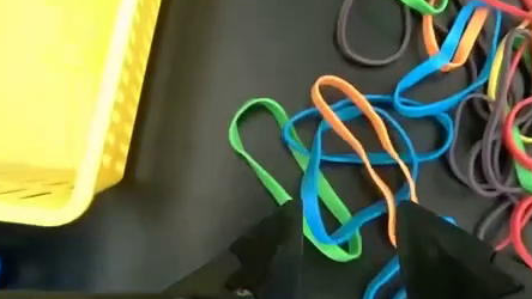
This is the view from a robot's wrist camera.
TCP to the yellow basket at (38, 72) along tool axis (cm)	6
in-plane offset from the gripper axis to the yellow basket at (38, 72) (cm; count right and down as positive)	-12, -3
